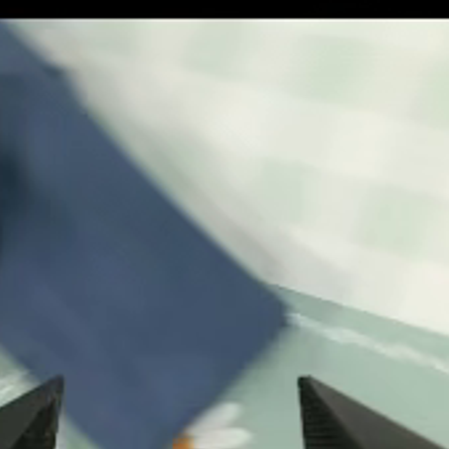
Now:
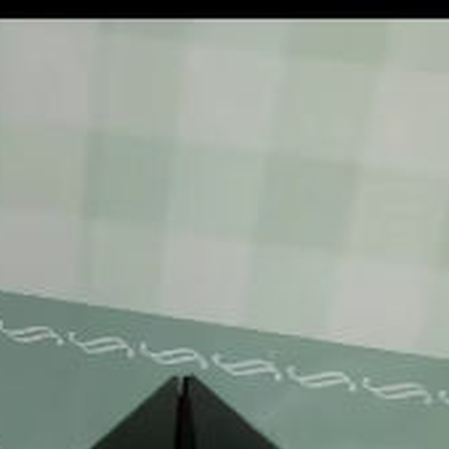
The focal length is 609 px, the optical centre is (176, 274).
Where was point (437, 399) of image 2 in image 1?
out of view
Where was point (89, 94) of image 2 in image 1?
[401, 146]
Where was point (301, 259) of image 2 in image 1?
out of view
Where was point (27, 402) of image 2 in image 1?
[290, 371]
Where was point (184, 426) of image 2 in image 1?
on the gripper
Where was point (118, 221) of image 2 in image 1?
[400, 245]
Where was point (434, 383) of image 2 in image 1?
out of view
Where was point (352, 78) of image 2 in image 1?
out of view
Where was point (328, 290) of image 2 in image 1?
out of view
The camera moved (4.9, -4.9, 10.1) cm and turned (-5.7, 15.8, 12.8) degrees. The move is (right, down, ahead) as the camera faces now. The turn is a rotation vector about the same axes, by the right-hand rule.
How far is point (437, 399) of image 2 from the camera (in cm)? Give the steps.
Same point in image 1: out of view, so can't triangulate
Depth ≈ 30.1 cm
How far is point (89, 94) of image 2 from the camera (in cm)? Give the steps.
Same point in image 1: (401, 146)
Lens distortion: small
With the camera's turn undone = (401, 146) rotated by (5.7, -15.8, -12.8) degrees = (190, 62)
Parallax in x = 190 − 89 = 101 px
Pixels from centre = 190 − 176 = 14 px
Depth = (focal length × move right − pixels from centre × move ahead) ÷ parallax = (609 × 4.9 − 14 × 10.1) ÷ 101 = (2984.1 − 141.4) ÷ 101 = 2842.7 ÷ 101 = 28.1 cm
